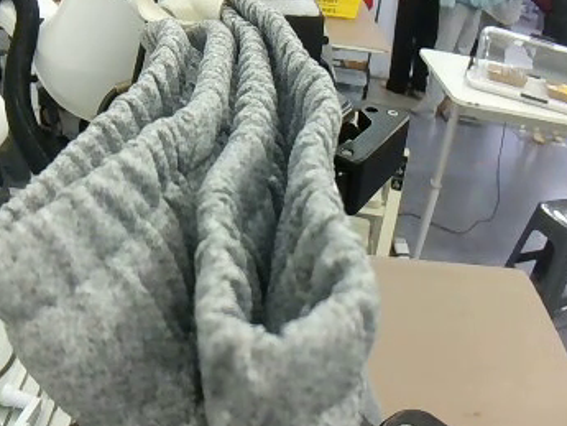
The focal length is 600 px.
Point (x=406, y=236) is how far from the camera?
2.59 m

i need the depth for point (x=433, y=311)
0.81 m

How far is point (x=546, y=30) from where the picture was taken?
3.36 m

Now find how far point (x=406, y=236) is from point (x=405, y=255).
0.21 m

is point (x=442, y=22) further away than 7 m from cam
Reply YES or NO.
NO

Of point (x=543, y=13) and point (x=405, y=255), which sits deeper in the scene?
Point (x=543, y=13)

What's the as-the-crow-flies distance from point (x=546, y=30) to point (x=511, y=303)?
3.10 m

distance from point (x=433, y=311) to point (x=543, y=13)?
3.23 m

